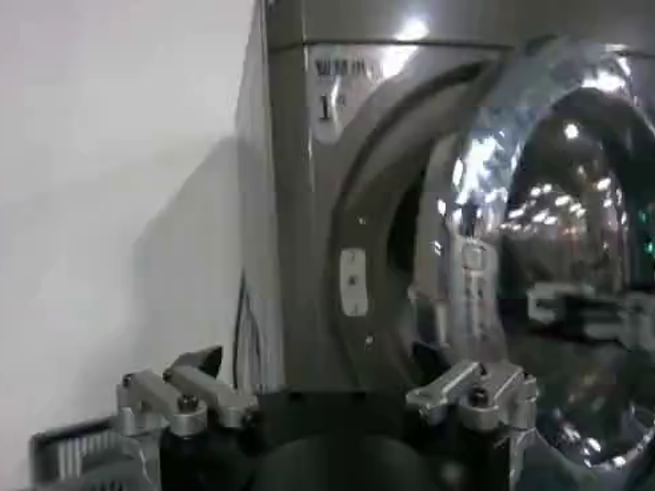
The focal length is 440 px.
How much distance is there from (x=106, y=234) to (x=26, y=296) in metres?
0.231

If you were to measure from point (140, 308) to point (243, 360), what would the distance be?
282mm

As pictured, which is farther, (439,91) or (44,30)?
(44,30)

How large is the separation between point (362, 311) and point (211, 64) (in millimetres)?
904

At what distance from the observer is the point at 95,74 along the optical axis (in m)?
1.086

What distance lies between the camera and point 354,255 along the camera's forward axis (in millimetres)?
557

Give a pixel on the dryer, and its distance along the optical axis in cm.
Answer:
[302, 200], 55.2 cm

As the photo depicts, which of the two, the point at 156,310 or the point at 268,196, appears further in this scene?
the point at 156,310

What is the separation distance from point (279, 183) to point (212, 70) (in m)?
0.758

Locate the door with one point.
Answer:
(570, 268)

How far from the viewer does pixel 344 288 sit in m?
0.550

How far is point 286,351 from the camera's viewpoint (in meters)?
0.548

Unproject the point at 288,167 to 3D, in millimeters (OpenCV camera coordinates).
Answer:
(-50, -99, 557)

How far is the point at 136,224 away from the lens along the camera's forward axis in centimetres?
106.3

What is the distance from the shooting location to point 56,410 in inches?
37.99

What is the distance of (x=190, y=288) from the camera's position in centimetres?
106.9

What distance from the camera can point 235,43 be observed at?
1.192 m

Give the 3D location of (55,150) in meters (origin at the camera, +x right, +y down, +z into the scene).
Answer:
(-0.669, -0.235, 1.042)
